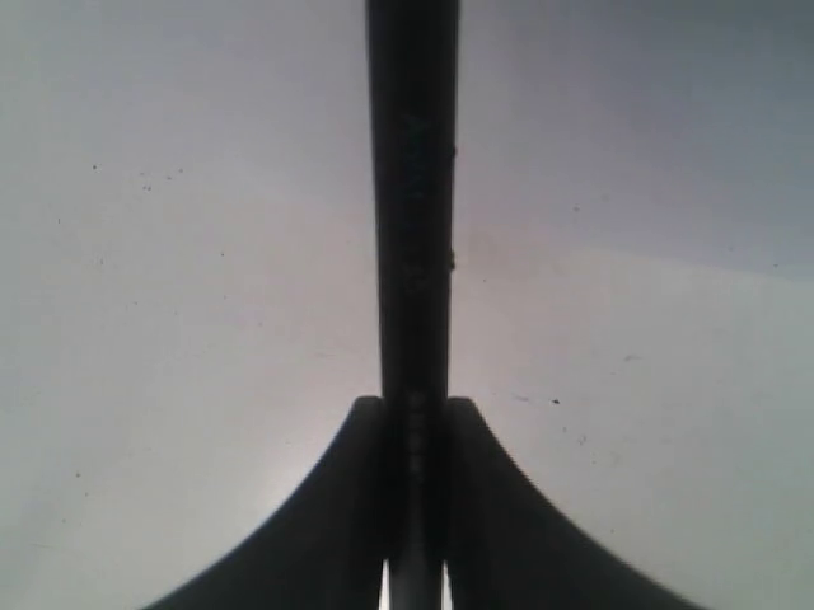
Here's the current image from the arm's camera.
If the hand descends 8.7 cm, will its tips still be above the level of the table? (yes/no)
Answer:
No.
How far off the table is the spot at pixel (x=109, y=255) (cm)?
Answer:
0.0 cm.
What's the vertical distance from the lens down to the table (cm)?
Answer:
12.1 cm.
